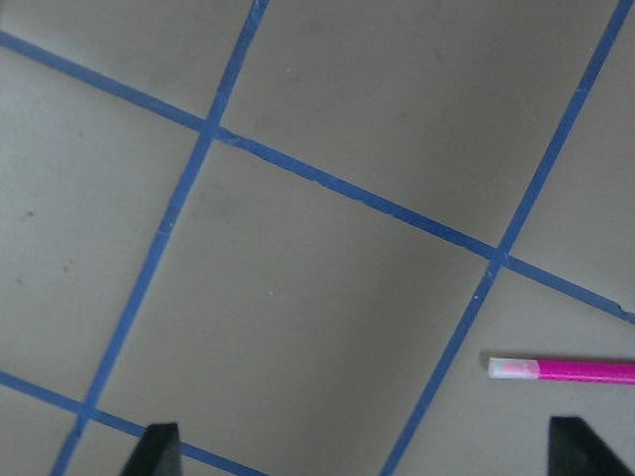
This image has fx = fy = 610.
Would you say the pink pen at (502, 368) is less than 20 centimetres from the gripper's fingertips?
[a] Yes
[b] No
[b]

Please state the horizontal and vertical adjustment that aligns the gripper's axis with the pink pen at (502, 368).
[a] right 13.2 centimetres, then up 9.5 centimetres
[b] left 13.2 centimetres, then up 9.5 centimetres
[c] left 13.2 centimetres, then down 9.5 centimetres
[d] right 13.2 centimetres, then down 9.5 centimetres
[d]

